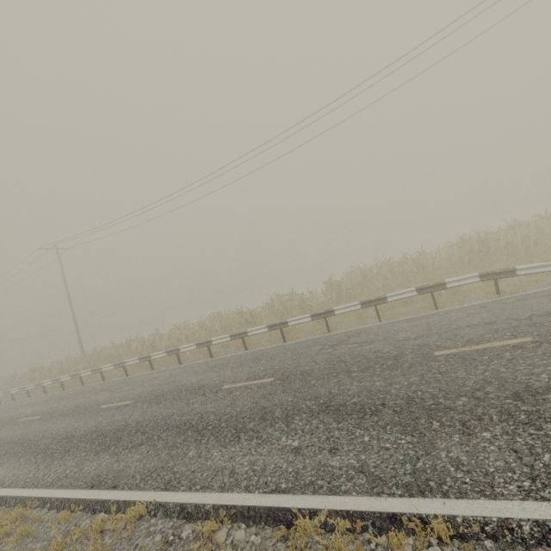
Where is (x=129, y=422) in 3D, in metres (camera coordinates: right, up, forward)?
(-4.30, -4.32, 8.11)

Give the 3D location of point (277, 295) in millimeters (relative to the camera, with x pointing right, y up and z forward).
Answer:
(139, -1308, 17812)

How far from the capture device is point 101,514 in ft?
16.0

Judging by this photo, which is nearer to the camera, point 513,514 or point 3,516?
point 513,514

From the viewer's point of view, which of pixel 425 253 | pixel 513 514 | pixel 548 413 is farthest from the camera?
pixel 425 253

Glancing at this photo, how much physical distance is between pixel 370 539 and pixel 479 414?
2.36 meters

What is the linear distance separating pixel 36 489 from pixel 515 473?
907 centimetres

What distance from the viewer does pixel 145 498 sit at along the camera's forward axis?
4.72 m

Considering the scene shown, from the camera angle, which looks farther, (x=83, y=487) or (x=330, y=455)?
(x=83, y=487)

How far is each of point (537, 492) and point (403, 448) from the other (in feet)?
4.63

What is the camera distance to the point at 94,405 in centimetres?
1117

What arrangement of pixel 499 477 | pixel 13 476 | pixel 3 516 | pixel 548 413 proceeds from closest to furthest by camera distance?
pixel 499 477
pixel 548 413
pixel 3 516
pixel 13 476

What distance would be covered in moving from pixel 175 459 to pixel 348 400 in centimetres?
365

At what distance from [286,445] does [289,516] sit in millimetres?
1244

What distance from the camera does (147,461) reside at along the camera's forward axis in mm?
5766

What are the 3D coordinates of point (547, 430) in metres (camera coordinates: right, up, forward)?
(3.39, -1.93, 3.44)

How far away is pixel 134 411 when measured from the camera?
8.82 meters

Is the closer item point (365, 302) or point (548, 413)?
point (548, 413)

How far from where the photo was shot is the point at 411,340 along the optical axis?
7312mm

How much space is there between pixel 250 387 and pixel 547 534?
608cm
